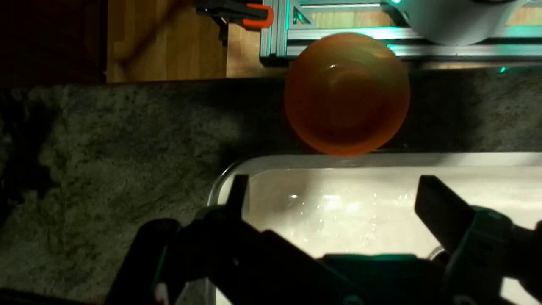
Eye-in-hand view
Question: Depth of the surface at (106, 145) from the viewer?
Answer: 395 millimeters.

Question: Of the bench at (127, 169) and the surface at (61, 64), which lies nearer to the camera?
Answer: The bench at (127, 169).

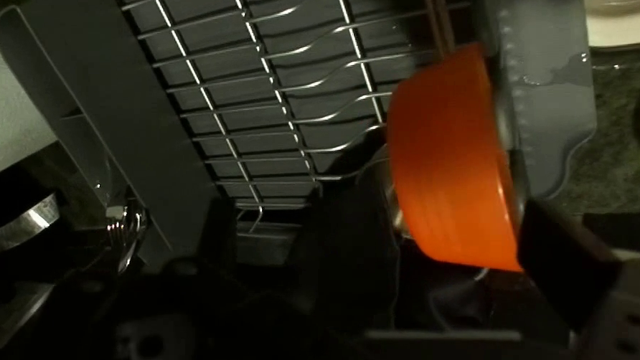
Question: Depth of the surface at (376, 68) from the viewer?
Answer: 431 millimeters.

Question: Of the surface at (250, 60) and the surface at (410, 108), which lies nearer to the camera?
Answer: The surface at (410, 108).

